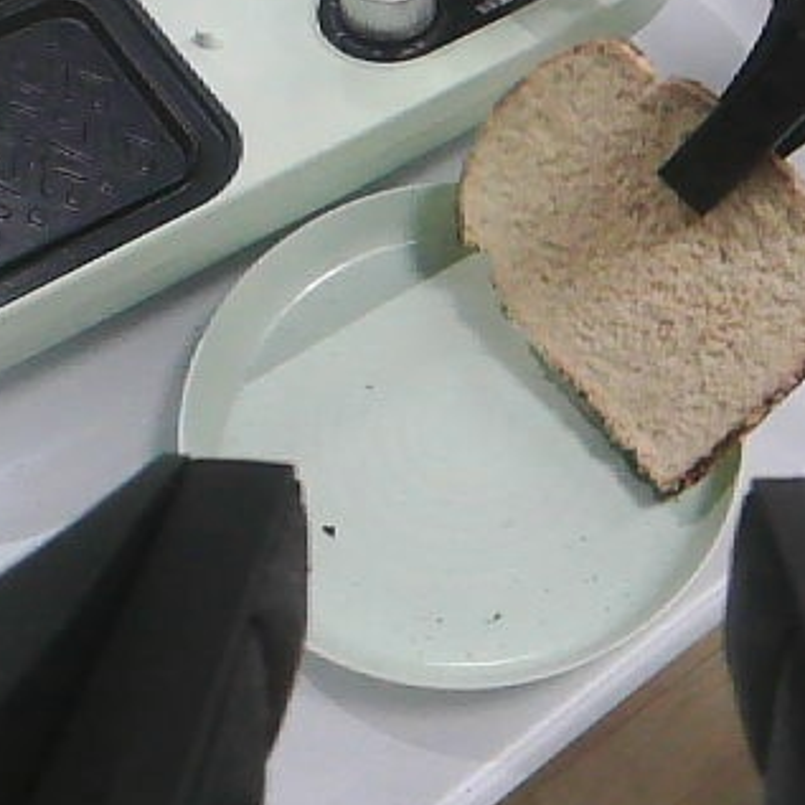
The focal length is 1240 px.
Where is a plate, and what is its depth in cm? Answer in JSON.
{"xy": [491, 552], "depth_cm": 40.0}
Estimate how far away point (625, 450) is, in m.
0.415
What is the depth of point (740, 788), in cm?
111.9
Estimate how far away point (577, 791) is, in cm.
110.9
